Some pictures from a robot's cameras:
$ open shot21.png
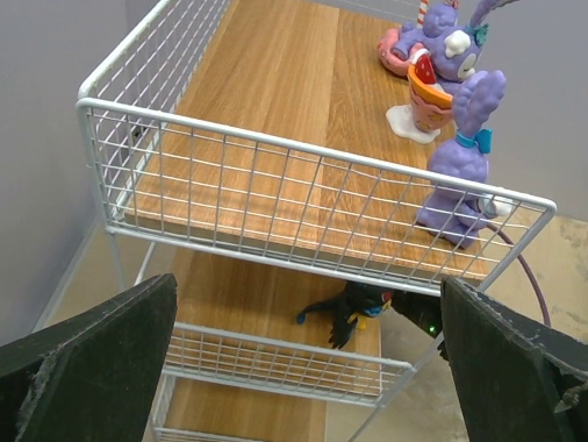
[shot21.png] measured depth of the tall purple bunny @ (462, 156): 22 cm
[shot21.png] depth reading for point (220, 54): 33 cm
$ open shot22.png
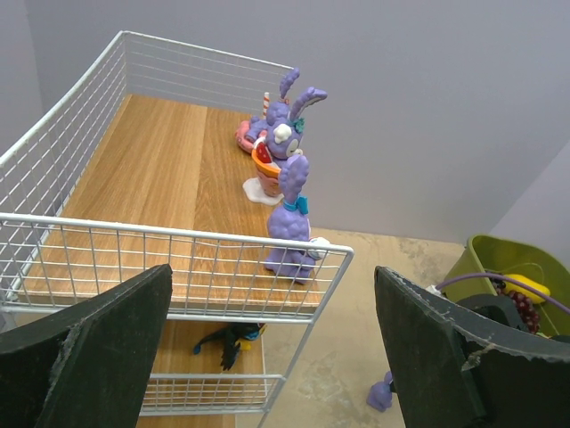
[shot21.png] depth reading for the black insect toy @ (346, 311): 37 cm
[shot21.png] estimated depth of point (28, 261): 57 cm
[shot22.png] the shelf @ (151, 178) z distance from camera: 31 cm
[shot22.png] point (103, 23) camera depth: 58 cm
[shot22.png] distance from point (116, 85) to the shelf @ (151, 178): 14 cm
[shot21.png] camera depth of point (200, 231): 23 cm
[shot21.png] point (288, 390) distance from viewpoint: 36 cm
